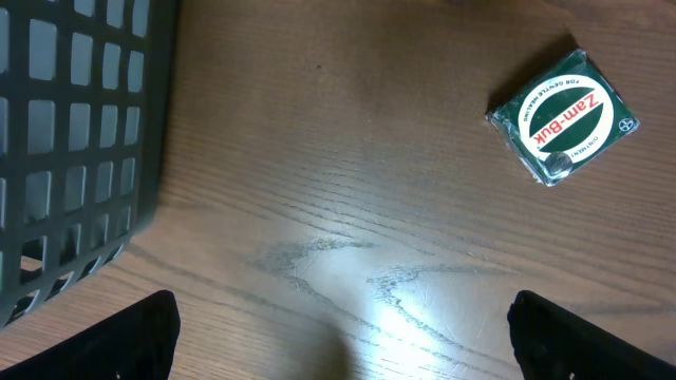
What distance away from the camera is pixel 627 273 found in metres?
0.249

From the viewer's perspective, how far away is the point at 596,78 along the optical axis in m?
0.210

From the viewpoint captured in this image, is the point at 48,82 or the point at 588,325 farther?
the point at 48,82

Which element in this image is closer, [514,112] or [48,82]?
[48,82]

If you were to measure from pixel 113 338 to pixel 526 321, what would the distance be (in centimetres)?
9.6

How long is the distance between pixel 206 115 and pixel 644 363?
0.291 metres

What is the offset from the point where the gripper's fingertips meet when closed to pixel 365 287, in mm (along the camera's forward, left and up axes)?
(190, -22, -47)

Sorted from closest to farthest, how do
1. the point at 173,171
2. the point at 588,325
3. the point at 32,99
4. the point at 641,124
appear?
the point at 588,325, the point at 32,99, the point at 641,124, the point at 173,171

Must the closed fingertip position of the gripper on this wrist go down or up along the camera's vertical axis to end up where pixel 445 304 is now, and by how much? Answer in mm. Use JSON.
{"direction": "down", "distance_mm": 58}

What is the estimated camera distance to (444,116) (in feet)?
0.828

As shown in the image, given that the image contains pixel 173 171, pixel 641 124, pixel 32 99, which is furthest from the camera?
pixel 173 171

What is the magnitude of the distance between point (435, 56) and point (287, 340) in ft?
0.868

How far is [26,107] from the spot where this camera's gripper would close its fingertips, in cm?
17.1

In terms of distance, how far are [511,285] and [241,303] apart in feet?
0.746

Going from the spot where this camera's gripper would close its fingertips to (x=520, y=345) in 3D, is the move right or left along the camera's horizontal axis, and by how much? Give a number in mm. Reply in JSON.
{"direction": "right", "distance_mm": 49}

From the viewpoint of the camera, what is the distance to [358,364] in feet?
0.977

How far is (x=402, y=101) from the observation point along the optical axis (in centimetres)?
25.5

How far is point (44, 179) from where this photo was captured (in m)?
0.173

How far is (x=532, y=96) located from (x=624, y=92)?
0.072 metres

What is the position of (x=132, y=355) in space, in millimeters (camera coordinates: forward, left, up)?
(77, 47, -38)

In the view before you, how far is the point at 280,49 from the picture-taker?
0.263 m

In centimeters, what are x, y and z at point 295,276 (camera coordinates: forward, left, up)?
(29.3, 3.9, -7.3)

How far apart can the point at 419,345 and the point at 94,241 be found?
0.255 meters

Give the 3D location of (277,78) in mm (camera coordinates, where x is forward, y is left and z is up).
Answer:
(268, 49, 88)

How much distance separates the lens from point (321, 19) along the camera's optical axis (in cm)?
25.5

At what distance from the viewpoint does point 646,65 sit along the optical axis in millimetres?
225

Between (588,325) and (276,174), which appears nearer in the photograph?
(588,325)
